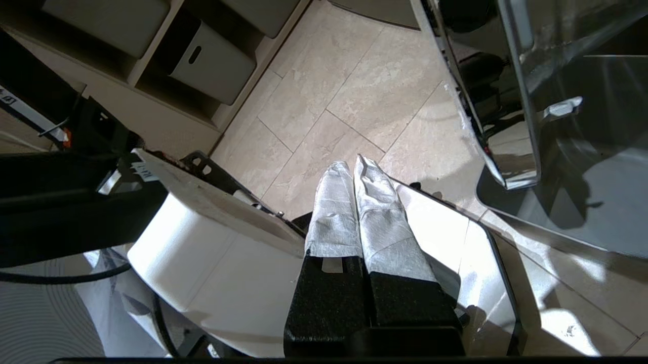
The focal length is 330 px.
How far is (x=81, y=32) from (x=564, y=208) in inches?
67.62

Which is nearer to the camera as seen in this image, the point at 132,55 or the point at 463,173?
the point at 463,173

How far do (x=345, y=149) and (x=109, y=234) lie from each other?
918mm

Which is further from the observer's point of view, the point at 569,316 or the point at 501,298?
the point at 569,316

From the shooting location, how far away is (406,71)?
104.5 centimetres

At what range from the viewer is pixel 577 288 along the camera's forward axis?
2.104 ft

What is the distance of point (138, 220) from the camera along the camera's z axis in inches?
9.14

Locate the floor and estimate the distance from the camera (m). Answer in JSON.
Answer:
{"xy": [354, 91], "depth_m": 1.157}

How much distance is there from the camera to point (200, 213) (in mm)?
239

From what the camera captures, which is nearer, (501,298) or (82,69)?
(501,298)

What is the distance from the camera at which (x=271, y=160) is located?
1.322 metres

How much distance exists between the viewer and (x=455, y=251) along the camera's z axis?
54.9 centimetres

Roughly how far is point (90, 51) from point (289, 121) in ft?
2.646

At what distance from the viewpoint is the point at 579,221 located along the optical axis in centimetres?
66.4

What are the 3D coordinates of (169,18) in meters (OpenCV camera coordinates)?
(-0.575, -0.607, 1.214)

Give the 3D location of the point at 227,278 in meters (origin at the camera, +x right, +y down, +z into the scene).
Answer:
(-0.080, 0.078, 0.267)

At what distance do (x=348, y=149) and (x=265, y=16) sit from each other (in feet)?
2.500

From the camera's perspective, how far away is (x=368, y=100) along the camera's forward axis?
110.4cm
